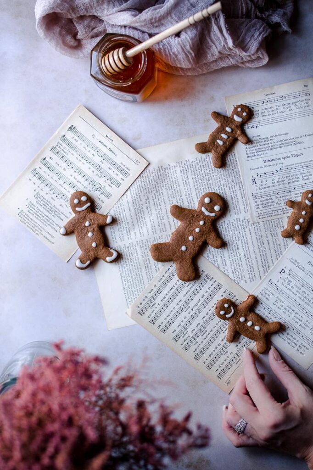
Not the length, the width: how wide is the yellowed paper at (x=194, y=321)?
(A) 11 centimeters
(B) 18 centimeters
(A) 11 centimeters
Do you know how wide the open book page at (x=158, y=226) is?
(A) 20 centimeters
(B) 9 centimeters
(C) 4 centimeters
(A) 20 centimeters
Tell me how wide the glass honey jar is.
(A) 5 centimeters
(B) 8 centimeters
(B) 8 centimeters
